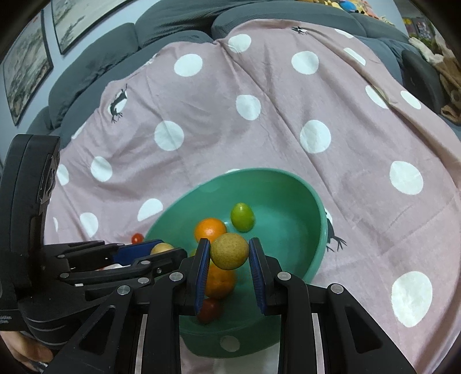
How far away does the red tomato at 212,308 sit from the point where this was shot, in cm? Format: JSON
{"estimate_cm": 15.7}
Determine whether the green fruit at 242,217 is narrower than 5cm. Format: JSON
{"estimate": true}
How much is the distance from the pink spotted cloth at 271,95 to the green fruit at 242,217, in cm? Format: JSON
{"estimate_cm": 29.1}
